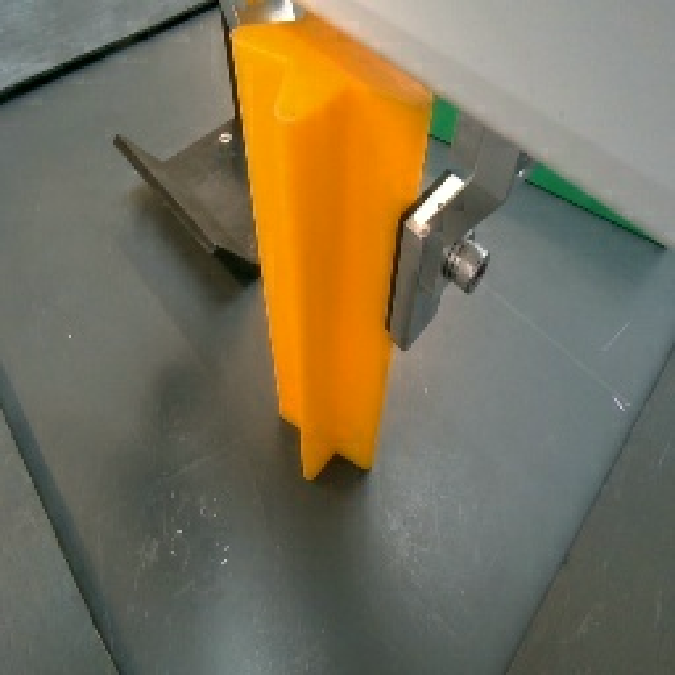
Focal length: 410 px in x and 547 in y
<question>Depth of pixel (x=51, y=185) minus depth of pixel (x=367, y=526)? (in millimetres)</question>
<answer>119 mm.</answer>
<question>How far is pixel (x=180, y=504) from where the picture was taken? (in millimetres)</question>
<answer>201 mm.</answer>
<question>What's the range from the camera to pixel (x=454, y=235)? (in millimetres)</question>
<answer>110 mm.</answer>
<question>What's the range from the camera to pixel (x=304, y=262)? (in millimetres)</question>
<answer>121 mm.</answer>
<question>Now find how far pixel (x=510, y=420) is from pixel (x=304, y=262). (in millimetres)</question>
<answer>154 mm.</answer>
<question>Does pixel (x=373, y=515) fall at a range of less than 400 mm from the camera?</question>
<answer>Yes.</answer>
